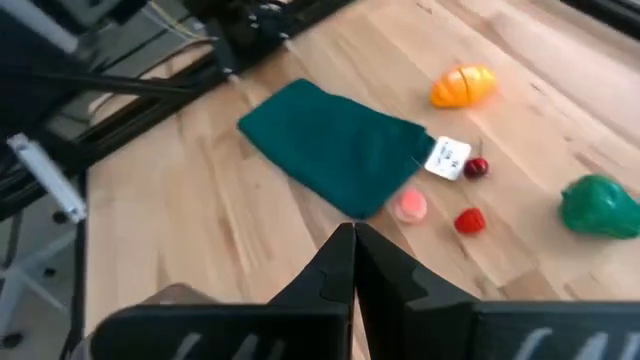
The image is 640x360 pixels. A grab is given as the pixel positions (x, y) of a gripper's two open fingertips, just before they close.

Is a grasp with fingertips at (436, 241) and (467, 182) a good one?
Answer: No

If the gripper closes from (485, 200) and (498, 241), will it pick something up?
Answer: No

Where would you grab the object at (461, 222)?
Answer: [[464, 204], [476, 244]]

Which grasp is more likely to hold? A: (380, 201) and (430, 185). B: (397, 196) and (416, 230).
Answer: B

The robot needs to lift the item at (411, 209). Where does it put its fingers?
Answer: [[384, 217], [436, 204]]

